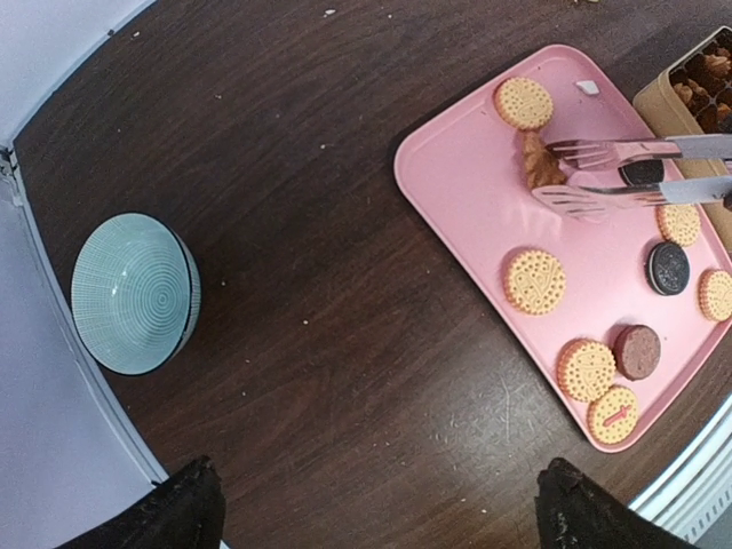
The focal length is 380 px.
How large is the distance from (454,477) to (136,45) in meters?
0.509

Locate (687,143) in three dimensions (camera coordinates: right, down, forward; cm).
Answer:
(18.3, -8.4, 16.5)

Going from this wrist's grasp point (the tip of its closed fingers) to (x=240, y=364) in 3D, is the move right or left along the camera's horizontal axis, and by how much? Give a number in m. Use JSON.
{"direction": "left", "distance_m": 0.104}

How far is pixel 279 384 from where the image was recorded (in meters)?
0.276

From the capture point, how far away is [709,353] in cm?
25.6

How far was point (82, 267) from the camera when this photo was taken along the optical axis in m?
0.228

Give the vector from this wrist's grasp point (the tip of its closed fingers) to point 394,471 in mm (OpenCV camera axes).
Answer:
(12, 88, 177)

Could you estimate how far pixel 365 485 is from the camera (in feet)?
0.887

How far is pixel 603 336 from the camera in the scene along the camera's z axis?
0.877ft

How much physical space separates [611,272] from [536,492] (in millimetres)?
188

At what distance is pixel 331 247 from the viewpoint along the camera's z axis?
279mm

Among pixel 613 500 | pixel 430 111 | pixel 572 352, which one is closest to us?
pixel 613 500

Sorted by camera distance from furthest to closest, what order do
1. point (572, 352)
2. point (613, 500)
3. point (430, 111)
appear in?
point (430, 111), point (572, 352), point (613, 500)

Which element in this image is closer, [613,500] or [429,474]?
[613,500]

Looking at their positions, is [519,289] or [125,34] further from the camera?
[125,34]

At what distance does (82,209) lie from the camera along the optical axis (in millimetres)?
288

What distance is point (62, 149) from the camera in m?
0.293

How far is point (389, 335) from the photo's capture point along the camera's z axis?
0.275 metres

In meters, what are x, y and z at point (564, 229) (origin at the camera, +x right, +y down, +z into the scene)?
(0.145, -0.044, 0.272)

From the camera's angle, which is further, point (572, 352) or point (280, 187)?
point (280, 187)

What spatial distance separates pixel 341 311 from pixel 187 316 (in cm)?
10.9

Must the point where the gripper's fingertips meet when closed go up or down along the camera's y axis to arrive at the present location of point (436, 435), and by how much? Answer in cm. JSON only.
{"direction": "down", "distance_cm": 5.8}

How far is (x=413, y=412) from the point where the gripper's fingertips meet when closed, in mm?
185

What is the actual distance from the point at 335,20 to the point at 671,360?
0.425 m

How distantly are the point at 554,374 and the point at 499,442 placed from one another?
6.6 centimetres

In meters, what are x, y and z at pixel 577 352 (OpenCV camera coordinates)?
(0.149, 0.049, 0.257)

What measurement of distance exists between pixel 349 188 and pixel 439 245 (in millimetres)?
79
